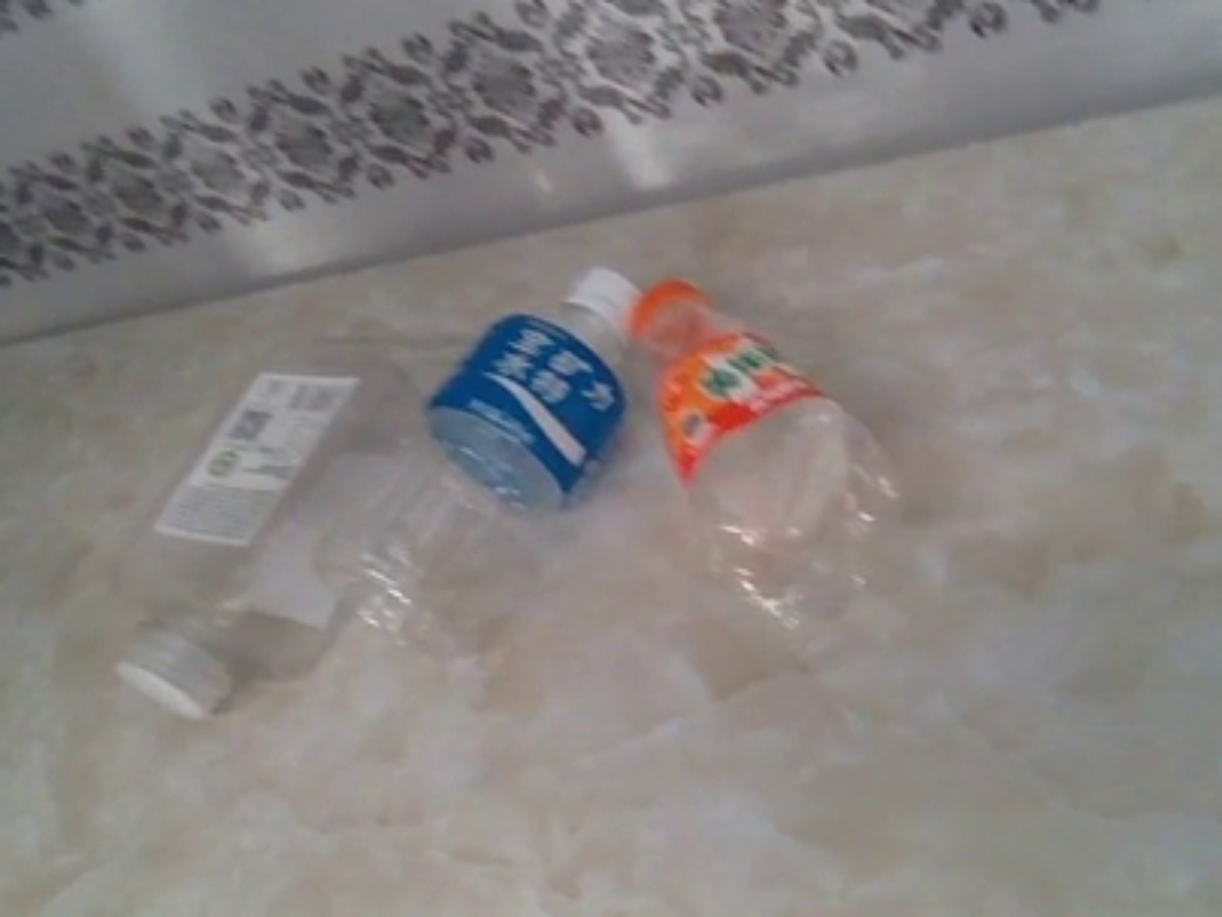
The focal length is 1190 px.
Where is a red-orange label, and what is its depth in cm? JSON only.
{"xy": [730, 379], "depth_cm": 37.5}
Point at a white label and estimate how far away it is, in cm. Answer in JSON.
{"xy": [273, 431], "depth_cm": 48.2}
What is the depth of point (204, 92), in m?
0.59
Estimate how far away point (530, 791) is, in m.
0.39
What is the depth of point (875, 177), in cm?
50.1
